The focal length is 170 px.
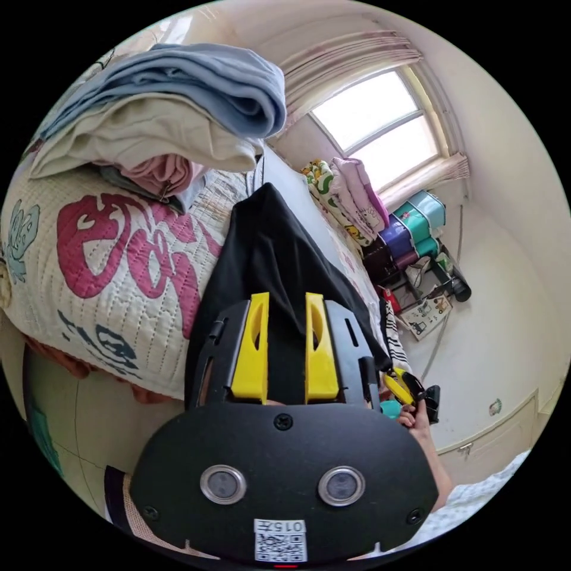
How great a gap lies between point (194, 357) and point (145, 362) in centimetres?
5.3

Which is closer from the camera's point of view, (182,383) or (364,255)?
(182,383)

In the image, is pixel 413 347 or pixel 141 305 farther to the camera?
pixel 413 347

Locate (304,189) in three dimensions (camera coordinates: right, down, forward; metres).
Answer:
(0.129, -0.724, 1.064)

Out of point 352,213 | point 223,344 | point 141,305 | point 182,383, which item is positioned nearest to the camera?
point 223,344

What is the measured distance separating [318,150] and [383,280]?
1916 mm

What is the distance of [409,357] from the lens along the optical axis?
1.769 meters

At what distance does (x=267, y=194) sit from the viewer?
294 millimetres

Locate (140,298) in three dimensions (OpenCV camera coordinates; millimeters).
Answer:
(-129, 7, 112)

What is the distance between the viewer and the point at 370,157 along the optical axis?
5.393 feet

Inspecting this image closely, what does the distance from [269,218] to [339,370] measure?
0.271 metres

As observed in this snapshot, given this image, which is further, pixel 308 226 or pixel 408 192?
pixel 408 192

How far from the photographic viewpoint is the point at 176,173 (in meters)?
0.138

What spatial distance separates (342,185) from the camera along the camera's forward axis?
1191mm

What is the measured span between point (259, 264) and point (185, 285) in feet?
0.355

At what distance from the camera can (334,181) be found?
1.175 meters

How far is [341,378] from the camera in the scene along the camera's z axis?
64 millimetres

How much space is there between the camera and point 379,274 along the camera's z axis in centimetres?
213.8

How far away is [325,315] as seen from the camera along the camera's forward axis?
9.7cm

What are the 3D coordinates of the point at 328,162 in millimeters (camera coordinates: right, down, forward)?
(486, -1484, 1566)

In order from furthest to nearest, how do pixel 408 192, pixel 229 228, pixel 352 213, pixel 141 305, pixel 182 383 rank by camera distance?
pixel 408 192 > pixel 352 213 > pixel 229 228 > pixel 182 383 > pixel 141 305

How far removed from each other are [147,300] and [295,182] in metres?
1.066

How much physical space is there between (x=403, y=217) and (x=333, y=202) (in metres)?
1.234
